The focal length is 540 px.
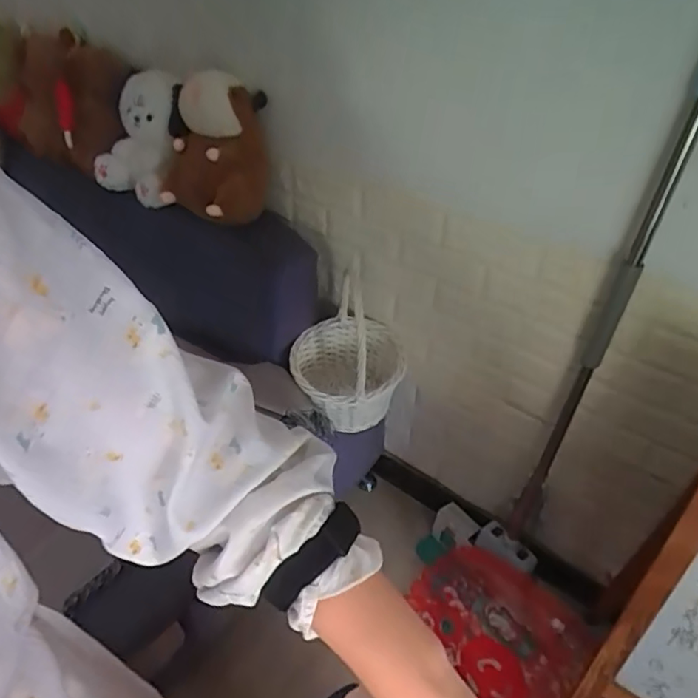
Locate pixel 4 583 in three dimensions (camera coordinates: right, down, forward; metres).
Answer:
(-0.179, 0.122, 0.283)

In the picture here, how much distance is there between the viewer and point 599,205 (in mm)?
1079

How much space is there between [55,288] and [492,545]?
4.007 ft

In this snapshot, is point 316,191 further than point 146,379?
Yes

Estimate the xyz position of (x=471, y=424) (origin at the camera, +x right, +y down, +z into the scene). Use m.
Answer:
(0.282, 0.173, 1.253)

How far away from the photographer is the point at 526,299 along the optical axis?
3.237 ft

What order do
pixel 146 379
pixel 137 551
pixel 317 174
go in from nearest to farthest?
pixel 146 379 < pixel 137 551 < pixel 317 174

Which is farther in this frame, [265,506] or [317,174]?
[317,174]

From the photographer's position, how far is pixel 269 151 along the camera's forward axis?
114.7 cm

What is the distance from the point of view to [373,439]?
1.478m

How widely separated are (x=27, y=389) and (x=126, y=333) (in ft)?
0.166

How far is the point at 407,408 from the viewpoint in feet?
4.425

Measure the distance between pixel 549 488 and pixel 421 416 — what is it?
330 millimetres

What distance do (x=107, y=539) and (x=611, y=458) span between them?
3.164ft

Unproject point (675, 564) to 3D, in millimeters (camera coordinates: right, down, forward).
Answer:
(418, 276, 698)

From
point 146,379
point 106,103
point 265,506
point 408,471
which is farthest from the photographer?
point 408,471

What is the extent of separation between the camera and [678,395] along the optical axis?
2.907ft

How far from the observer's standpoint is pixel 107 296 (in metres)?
0.264

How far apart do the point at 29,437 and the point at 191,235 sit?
1042mm

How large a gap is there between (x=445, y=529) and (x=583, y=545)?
0.324 m

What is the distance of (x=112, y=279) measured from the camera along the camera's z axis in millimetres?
267

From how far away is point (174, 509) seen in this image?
1.043 feet
